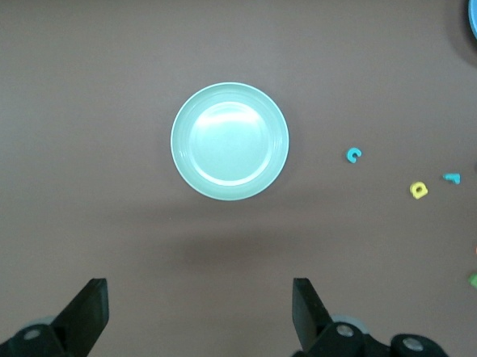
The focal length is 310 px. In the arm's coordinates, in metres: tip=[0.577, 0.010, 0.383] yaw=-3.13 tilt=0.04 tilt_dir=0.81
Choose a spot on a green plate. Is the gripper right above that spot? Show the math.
Green plate: at (230, 131)
Going straight down, the gripper lands at: (221, 176)
Offset right in the picture ~ 0.016 m
Offset up in the picture ~ 0.078 m
Picture right, in the arm's axes = (cos(yaw), sin(yaw)) = (cos(-3.13), sin(-3.13)) = (-1.000, -0.012)
Picture up, in the arm's axes = (-sin(yaw), cos(yaw)) = (0.012, -1.000)
Move = offset right * picture right + offset up * picture up = 0.016 * (-1.000, -0.012) + 0.078 * (0.012, -1.000) = (-0.015, -0.078) m
Goal = tip + move = (0.577, 0.010) + (-0.015, -0.078) = (0.562, -0.068) m
Length of the move = sqrt((-0.015)**2 + (-0.078)**2) = 0.079 m
Lined up (within 0.02 m)? 0.079 >= 0.02, so no
